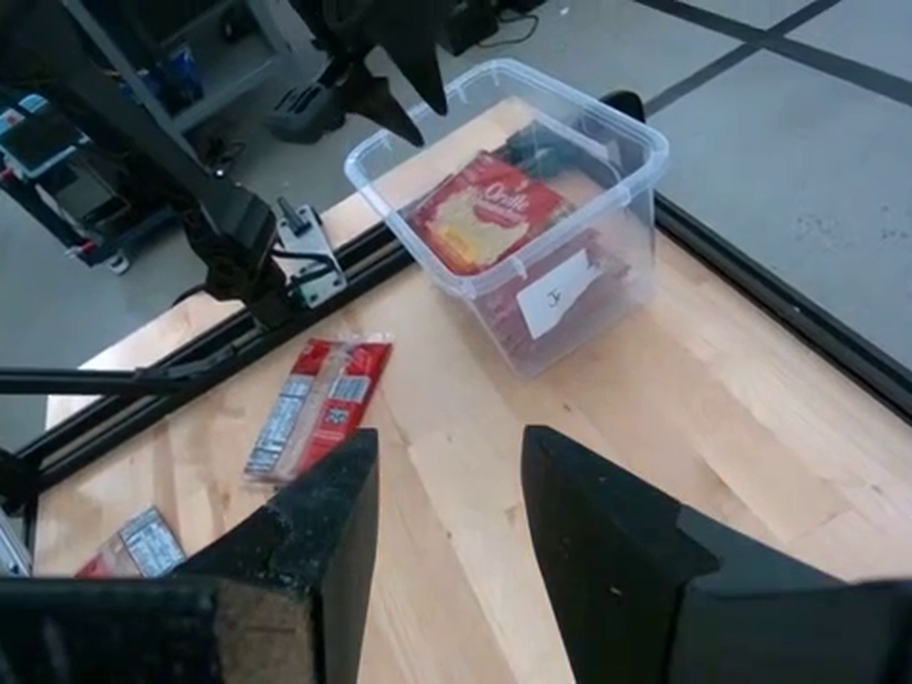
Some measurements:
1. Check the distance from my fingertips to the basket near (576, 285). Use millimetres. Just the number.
384
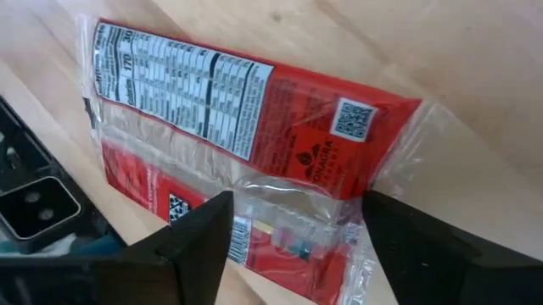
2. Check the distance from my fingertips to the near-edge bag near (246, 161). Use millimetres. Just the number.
26
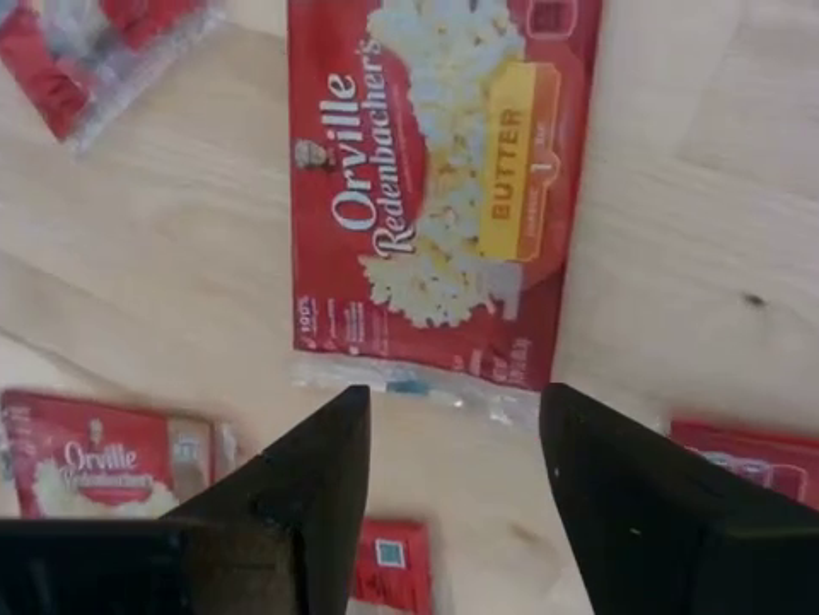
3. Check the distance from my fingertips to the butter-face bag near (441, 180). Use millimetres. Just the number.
99
